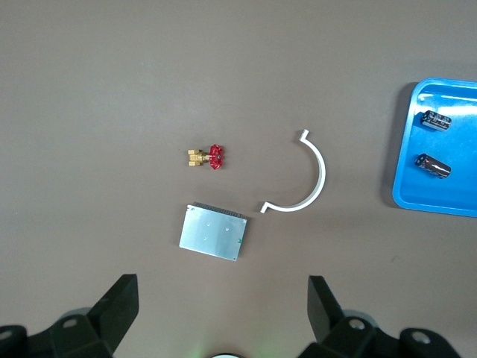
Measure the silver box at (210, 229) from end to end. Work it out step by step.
True size ≈ 12.8 cm
Opposite edges: (184, 223), (242, 238)
Size in pixels = √((242 - 184)² + (238 - 223)²) = 60 px
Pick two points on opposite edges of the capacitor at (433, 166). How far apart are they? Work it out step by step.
True size ≈ 6.9 cm
Opposite edges: (417, 158), (449, 174)
Size in pixels = √((449 - 417)² + (174 - 158)²) = 36 px
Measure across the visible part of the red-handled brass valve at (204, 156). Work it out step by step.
True size ≈ 7.2 cm
Opposite edges: (189, 156), (223, 156)
Size in pixels = 223 - 189 = 34 px
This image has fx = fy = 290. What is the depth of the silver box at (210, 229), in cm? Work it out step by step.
Depth = focal length · true size / size in pixels = 290 · 12.8 / 60 = 61.9 cm
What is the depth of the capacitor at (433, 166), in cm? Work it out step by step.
Depth = focal length · true size / size in pixels = 290 · 6.9 / 36 = 55.6 cm
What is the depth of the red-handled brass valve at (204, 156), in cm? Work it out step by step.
Depth = focal length · true size / size in pixels = 290 · 7.2 / 34 = 61.4 cm
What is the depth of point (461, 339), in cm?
66.8
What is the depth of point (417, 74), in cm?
58.6
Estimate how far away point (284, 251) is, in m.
0.66
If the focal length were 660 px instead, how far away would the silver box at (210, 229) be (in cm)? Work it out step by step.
Depth = focal length · true size / size in pixels = 660 · 12.8 / 60 = 140.8 cm
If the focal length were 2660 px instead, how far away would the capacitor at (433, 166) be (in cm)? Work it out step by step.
Depth = focal length · true size / size in pixels = 2660 · 6.9 / 36 = 509.8 cm
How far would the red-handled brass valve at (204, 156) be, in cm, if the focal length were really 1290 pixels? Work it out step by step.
Depth = focal length · true size / size in pixels = 1290 · 7.2 / 34 = 273.2 cm
